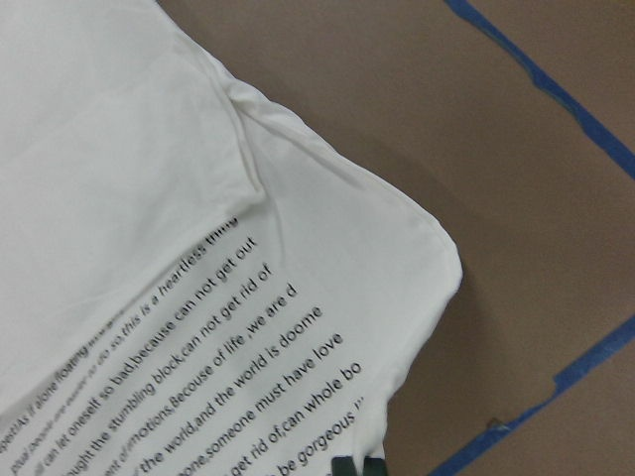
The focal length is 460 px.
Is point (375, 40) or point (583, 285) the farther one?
point (375, 40)

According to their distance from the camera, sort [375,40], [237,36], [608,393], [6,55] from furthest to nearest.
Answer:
[6,55]
[237,36]
[375,40]
[608,393]

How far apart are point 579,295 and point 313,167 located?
7.37 inches

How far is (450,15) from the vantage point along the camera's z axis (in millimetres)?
297

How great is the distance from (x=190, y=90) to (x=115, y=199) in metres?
0.105

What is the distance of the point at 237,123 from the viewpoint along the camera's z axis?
329mm

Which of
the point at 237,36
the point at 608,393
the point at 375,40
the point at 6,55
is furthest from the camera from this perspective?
the point at 6,55

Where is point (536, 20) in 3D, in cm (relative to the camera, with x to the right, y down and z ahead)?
(13.4, -13.3, 28.2)

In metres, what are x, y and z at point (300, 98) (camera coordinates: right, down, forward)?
(-0.013, -0.097, 0.323)

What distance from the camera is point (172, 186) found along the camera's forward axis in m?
0.346

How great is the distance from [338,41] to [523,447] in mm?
292

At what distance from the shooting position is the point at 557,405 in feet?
0.922

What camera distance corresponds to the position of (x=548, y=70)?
281 mm

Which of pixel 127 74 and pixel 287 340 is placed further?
pixel 127 74

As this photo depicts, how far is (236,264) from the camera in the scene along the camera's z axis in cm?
33.4

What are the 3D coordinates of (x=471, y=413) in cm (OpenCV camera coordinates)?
(9.8, 11.4, 29.5)

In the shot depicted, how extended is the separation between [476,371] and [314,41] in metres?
0.248

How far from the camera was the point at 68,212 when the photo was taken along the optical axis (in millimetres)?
375

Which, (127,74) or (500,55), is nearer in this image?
(500,55)

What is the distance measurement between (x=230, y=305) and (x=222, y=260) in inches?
1.33

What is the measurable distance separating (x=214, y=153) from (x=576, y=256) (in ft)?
0.820

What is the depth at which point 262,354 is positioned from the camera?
12.82 inches

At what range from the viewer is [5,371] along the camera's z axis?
0.395m
